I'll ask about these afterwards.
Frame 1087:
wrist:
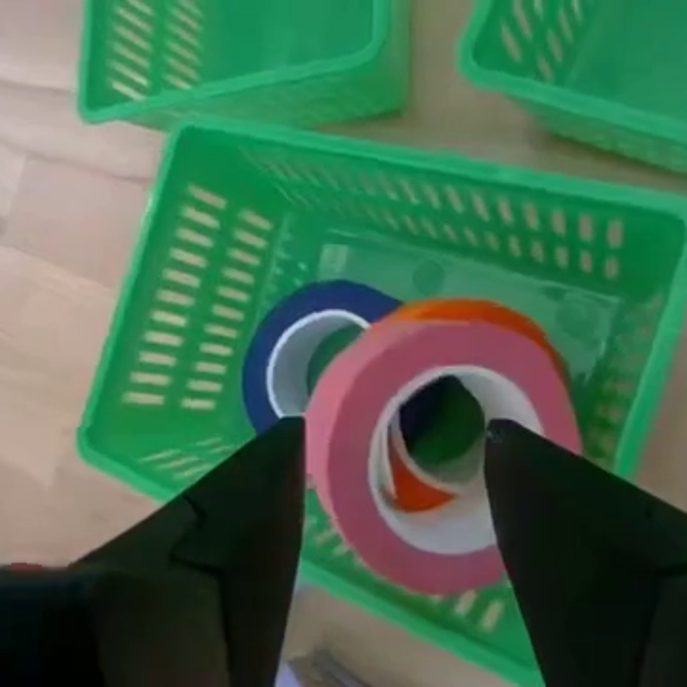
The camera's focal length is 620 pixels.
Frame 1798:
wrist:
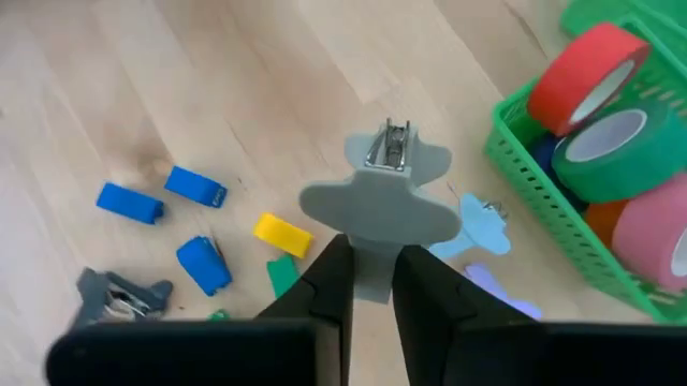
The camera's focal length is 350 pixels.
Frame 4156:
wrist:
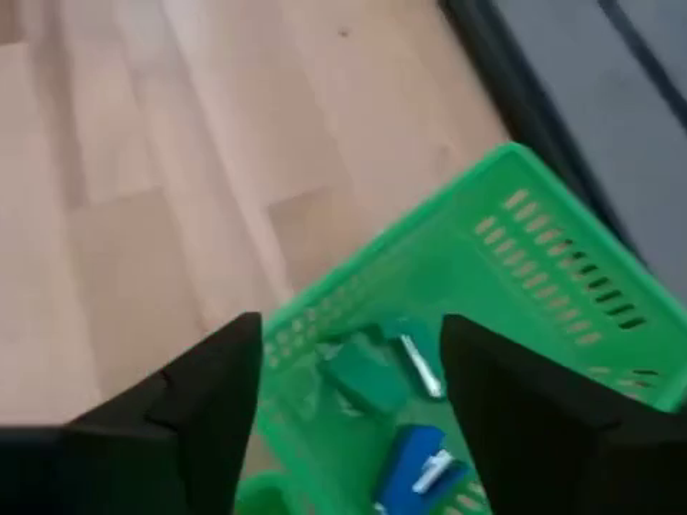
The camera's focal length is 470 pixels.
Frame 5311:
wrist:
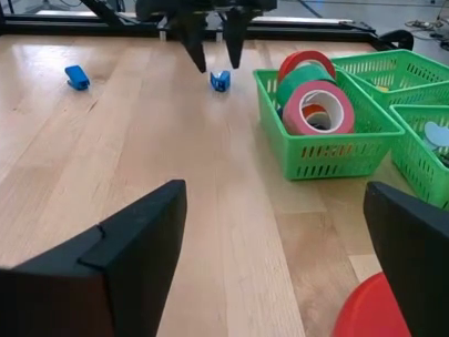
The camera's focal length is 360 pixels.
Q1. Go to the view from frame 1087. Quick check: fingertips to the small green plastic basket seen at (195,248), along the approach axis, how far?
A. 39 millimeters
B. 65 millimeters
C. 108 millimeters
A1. C. 108 millimeters

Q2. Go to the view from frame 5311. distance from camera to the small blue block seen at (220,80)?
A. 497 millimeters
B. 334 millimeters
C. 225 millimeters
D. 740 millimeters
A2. A. 497 millimeters

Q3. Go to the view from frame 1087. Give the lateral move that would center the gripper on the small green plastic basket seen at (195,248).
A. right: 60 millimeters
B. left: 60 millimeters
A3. B. left: 60 millimeters

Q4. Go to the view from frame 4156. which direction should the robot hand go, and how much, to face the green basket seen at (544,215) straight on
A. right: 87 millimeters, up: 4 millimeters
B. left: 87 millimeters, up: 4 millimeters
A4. A. right: 87 millimeters, up: 4 millimeters

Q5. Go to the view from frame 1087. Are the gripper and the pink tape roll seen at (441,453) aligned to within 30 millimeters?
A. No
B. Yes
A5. A. No

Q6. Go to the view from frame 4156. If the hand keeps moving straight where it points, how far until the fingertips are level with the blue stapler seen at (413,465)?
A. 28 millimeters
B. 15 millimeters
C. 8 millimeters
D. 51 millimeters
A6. D. 51 millimeters

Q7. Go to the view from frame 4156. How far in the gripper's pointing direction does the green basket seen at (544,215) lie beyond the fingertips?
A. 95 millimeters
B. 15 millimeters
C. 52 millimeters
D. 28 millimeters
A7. A. 95 millimeters

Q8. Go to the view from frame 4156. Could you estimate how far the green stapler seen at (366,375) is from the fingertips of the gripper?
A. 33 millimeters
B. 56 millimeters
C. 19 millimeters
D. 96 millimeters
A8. D. 96 millimeters

